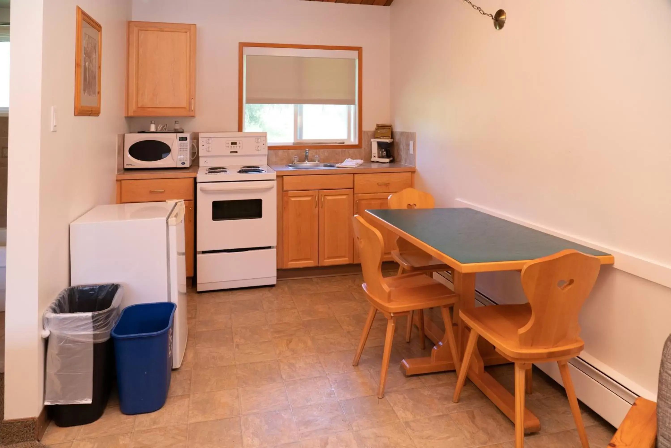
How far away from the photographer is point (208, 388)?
2467 millimetres

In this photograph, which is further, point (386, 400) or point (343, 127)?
point (343, 127)

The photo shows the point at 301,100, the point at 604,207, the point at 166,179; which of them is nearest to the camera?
the point at 604,207

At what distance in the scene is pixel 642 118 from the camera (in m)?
1.97

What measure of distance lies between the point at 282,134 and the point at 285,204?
914mm

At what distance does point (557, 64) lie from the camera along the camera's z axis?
2439mm

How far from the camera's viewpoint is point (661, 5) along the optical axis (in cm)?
187

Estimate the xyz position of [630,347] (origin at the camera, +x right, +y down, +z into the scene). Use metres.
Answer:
(1.20, 0.50, 2.06)

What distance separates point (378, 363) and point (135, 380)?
122cm

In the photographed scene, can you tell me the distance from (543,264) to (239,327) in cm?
206

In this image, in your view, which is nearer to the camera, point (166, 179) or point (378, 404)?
point (378, 404)

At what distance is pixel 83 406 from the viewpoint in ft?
7.03

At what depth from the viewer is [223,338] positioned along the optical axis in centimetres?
307

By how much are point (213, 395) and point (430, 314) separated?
65.0 inches

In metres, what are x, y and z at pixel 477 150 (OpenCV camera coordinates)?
(0.90, -0.47, 3.22)

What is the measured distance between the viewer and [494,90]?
3006mm

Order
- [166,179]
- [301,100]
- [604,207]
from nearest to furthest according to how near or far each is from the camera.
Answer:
[604,207] < [166,179] < [301,100]

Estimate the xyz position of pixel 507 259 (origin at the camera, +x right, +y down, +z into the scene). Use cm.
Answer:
(67, 14, 199)

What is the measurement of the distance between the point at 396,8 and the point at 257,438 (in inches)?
153

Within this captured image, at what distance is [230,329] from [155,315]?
2.45 feet

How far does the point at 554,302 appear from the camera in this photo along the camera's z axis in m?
1.82

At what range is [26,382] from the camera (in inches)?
78.9

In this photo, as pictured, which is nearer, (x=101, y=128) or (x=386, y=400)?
(x=386, y=400)
